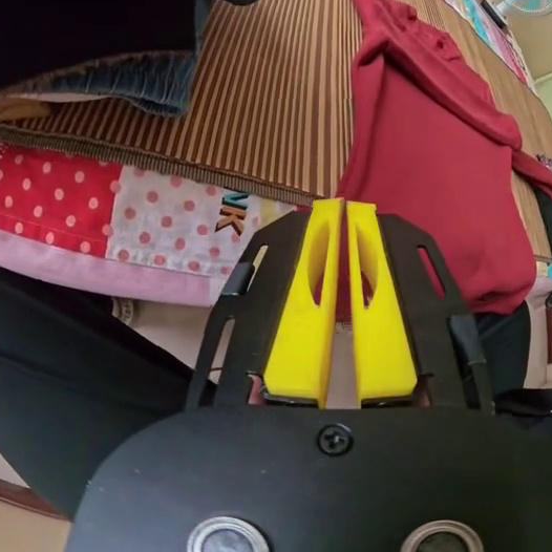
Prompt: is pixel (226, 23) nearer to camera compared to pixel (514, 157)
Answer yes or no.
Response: yes

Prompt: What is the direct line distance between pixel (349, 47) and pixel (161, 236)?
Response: 41.0 cm

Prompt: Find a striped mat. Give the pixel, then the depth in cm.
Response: (281, 51), 31.8 cm

